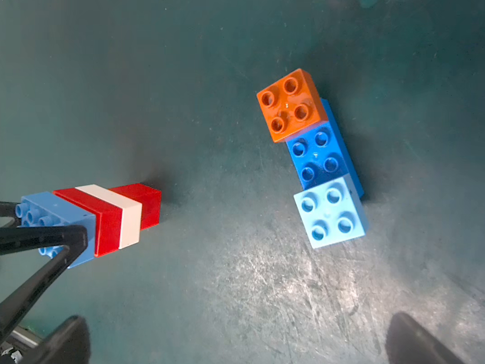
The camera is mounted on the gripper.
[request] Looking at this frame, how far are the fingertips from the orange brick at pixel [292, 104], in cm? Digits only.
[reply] 12.8
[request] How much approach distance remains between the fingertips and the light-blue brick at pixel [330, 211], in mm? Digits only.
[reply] 84
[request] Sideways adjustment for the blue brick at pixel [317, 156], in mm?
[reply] right by 57
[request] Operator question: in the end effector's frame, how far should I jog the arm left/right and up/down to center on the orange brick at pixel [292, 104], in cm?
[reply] right by 3.8, up by 3.5
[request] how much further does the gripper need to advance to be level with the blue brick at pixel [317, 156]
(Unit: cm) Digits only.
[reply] 11.6
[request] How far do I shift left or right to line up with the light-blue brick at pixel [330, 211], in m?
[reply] right by 0.059
